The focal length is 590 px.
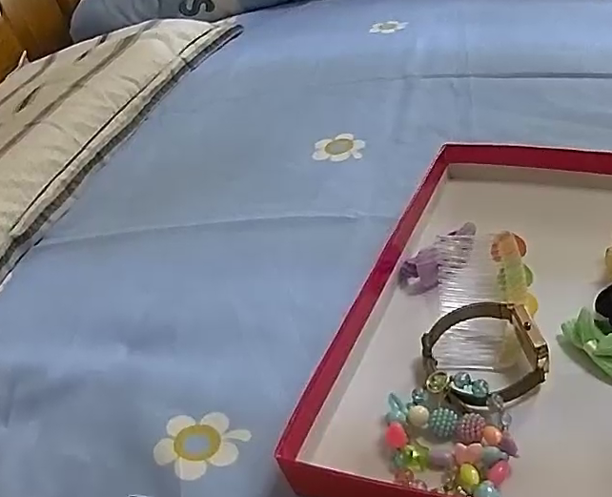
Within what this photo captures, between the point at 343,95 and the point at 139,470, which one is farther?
the point at 343,95

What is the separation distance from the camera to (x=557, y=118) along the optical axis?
47.2 cm

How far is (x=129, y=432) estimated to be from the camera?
0.302 m

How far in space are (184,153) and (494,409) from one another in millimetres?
428

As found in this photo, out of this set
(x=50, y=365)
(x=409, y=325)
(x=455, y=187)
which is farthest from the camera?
(x=455, y=187)

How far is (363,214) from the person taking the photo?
42.1cm

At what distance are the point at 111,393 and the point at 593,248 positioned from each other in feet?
1.017

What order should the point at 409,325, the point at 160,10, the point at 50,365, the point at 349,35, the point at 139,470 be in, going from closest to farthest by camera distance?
1. the point at 139,470
2. the point at 409,325
3. the point at 50,365
4. the point at 349,35
5. the point at 160,10

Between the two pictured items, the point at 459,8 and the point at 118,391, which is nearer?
the point at 118,391

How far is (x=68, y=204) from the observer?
1.860 ft

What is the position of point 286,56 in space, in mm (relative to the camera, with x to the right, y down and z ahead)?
(-32, -246, 730)

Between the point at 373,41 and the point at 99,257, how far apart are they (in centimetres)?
43.1

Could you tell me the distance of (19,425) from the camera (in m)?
0.334

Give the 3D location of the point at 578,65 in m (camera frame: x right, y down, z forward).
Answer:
(0.273, -0.201, 0.550)

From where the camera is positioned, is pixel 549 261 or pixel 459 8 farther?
pixel 459 8

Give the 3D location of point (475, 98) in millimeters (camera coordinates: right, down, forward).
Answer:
(154, -145, 529)

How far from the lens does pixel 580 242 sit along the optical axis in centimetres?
34.4

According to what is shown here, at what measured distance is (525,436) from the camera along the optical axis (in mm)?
244

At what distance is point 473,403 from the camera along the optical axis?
0.256 metres

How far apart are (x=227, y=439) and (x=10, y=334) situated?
0.241 metres

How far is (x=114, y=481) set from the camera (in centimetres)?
27.7

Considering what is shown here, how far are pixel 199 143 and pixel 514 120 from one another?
0.307 m

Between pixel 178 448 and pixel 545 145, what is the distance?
1.168 ft
